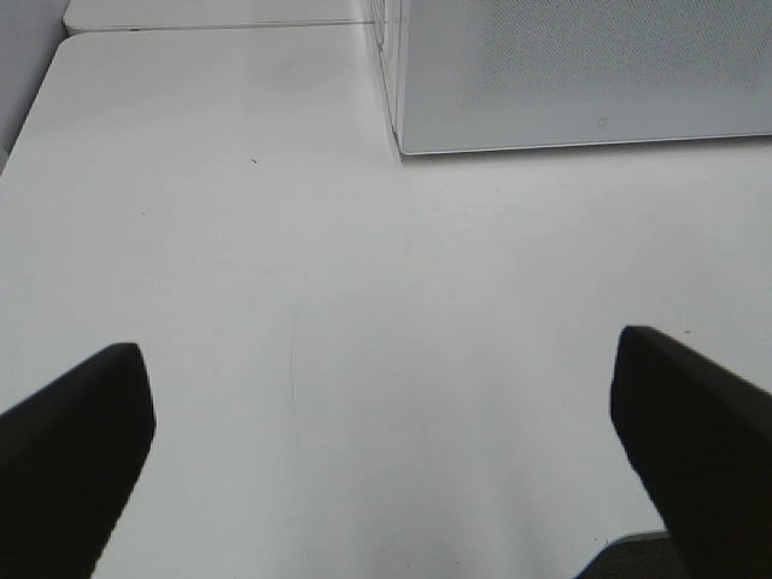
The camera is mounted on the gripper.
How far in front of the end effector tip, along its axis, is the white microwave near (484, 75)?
38.6 centimeters
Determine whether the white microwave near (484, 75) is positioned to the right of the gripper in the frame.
yes
